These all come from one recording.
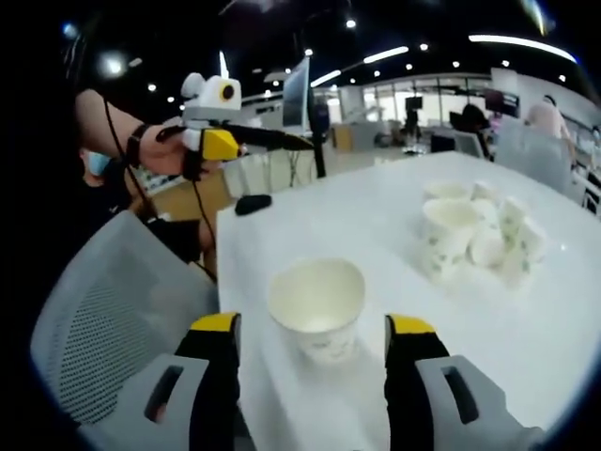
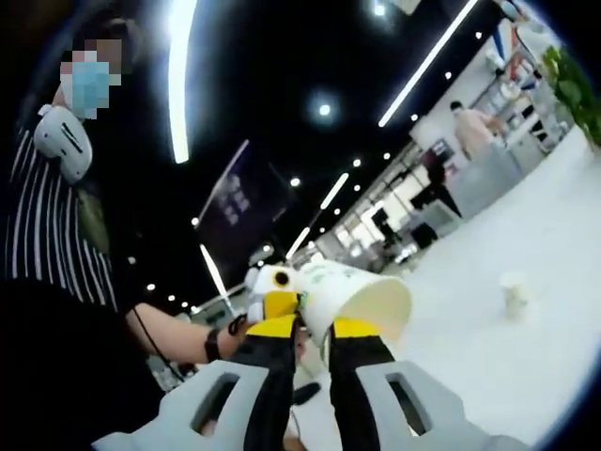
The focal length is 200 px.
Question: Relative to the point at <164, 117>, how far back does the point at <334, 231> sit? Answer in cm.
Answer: 454.8

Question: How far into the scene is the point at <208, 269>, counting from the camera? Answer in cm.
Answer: 462.4

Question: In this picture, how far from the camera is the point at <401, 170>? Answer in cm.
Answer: 519.3

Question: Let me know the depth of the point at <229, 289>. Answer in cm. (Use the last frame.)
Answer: 589.0

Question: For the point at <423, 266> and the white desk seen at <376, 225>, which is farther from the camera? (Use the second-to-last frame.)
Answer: white desk seen at <376, 225>

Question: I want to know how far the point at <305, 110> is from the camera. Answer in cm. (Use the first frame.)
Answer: 48.9

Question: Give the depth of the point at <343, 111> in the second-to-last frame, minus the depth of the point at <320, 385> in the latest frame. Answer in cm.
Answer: 447.4

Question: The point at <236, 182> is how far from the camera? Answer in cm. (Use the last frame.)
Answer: 74.9

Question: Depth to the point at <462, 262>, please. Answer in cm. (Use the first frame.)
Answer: 21.8

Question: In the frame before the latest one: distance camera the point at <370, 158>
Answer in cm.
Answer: 405.7

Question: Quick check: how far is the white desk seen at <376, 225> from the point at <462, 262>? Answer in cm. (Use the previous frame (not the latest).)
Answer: 16.3

